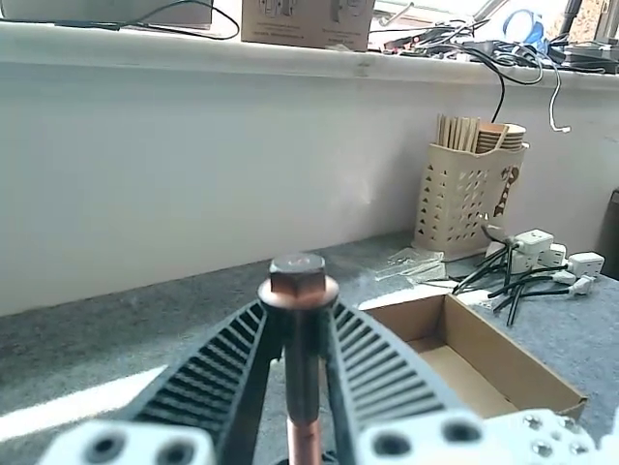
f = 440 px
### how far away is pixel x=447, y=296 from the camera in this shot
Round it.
Approx. 43 centimeters.

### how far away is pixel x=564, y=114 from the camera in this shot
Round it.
Approx. 81 centimeters.

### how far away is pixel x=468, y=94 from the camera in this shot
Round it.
Approx. 69 centimeters.

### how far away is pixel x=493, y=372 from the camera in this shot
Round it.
Approx. 39 centimeters.

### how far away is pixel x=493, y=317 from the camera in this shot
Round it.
Approx. 49 centimeters.

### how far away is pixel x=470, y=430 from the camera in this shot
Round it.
Approx. 7 centimeters.

